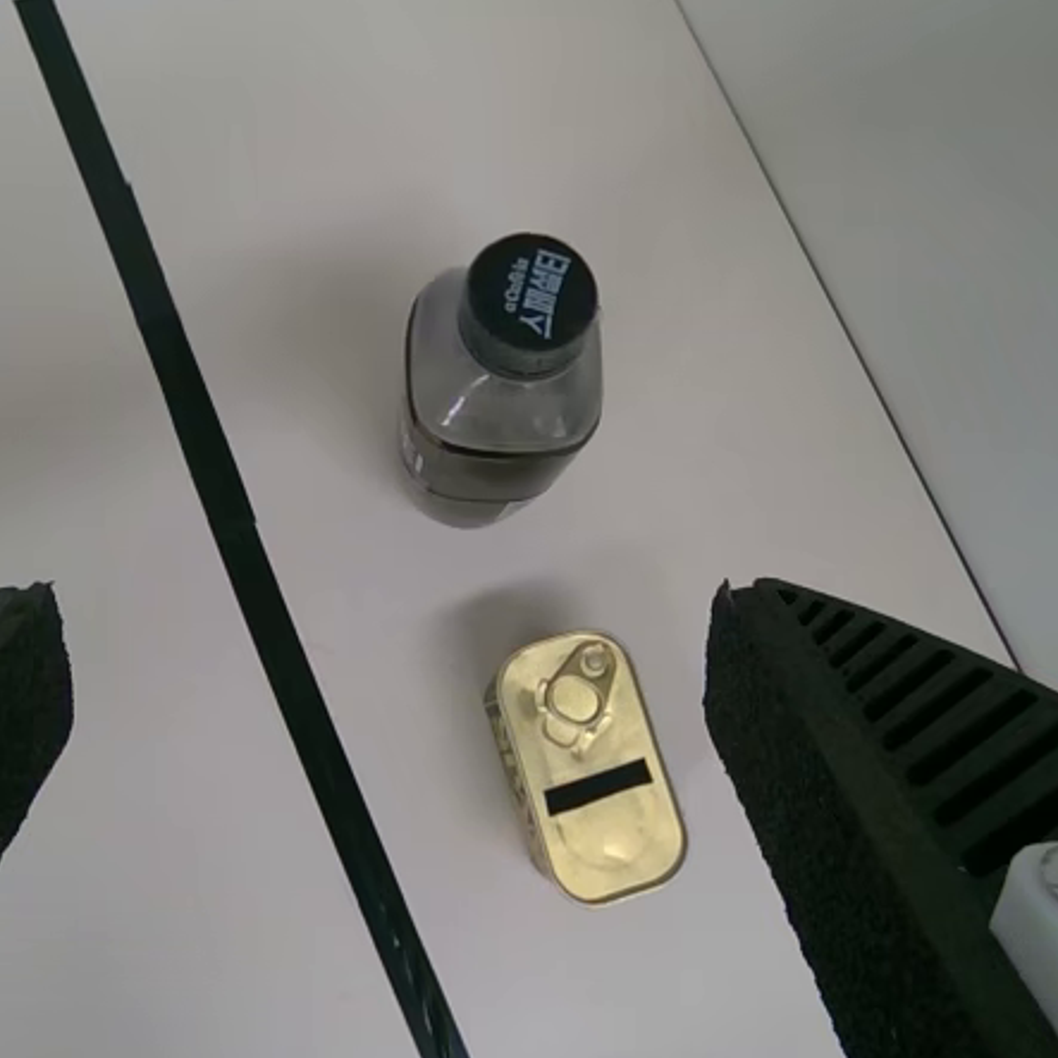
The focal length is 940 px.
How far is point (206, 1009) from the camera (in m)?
0.37
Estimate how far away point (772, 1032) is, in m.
0.39
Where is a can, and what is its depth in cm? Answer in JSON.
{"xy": [567, 715], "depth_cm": 36.5}
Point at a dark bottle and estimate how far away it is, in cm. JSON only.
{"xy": [505, 357], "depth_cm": 27.2}
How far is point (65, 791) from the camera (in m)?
0.38
